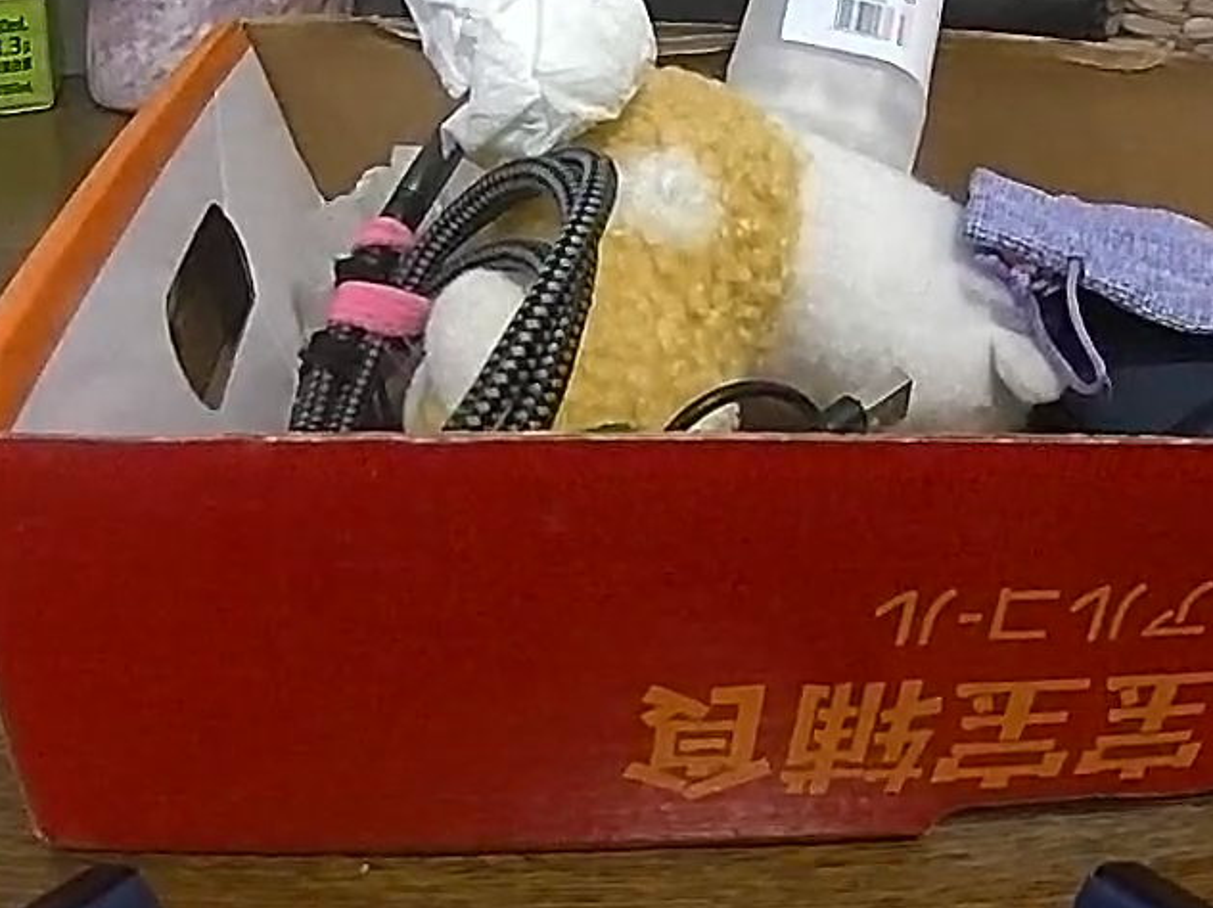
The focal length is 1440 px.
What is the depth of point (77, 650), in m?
0.176
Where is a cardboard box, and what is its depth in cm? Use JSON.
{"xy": [242, 636], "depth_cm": 17.6}
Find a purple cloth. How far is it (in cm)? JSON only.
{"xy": [1167, 265], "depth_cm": 28.2}
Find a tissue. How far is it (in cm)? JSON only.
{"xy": [539, 50], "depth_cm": 23.5}
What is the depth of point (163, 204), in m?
0.258
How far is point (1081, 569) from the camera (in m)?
0.177
